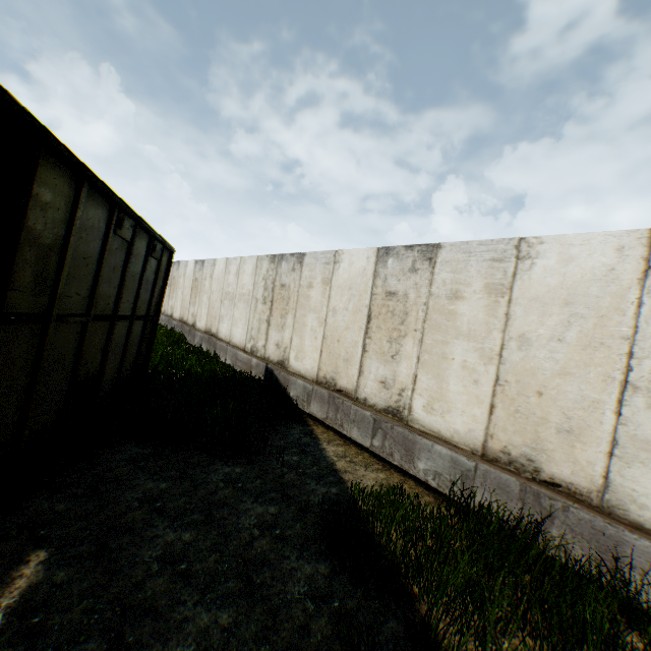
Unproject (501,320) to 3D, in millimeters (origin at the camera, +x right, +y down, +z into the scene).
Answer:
(2328, -60, 4293)

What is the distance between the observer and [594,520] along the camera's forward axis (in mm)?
3381

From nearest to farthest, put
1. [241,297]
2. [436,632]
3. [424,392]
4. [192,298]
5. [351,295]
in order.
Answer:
1. [436,632]
2. [424,392]
3. [351,295]
4. [241,297]
5. [192,298]

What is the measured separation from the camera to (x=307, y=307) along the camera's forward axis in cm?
767

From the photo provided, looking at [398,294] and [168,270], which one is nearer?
[398,294]

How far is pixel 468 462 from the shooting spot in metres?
4.43

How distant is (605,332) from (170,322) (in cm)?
1721

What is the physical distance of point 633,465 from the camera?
10.6 ft

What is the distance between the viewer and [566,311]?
3760 mm

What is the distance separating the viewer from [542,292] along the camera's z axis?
3.96 metres

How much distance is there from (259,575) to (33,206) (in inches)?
154

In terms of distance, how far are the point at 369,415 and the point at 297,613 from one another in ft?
11.3

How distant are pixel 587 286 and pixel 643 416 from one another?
141cm

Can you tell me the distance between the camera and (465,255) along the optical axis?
15.6ft

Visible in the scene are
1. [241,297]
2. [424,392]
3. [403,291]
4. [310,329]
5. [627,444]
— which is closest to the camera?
[627,444]

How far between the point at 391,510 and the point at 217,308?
985cm

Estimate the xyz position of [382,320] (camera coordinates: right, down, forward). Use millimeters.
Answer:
(1035, -82, 5863)

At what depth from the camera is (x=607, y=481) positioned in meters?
3.36

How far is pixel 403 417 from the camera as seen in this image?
535 cm

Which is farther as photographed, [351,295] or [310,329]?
[310,329]

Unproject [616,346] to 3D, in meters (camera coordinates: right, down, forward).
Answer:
(3.04, 0.22, 3.39)

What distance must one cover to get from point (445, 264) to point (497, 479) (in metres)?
3.03

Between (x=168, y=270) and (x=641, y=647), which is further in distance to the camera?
(x=168, y=270)
